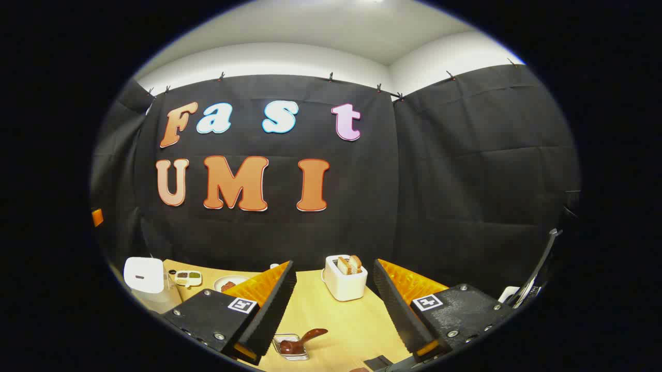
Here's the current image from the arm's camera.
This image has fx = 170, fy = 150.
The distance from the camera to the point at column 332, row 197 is 36 in.
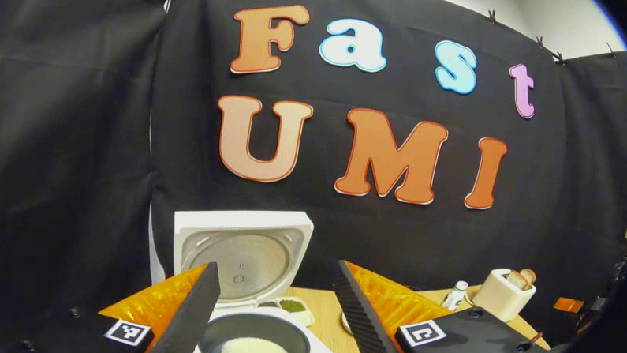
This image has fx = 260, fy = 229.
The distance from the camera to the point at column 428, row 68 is 28 in.
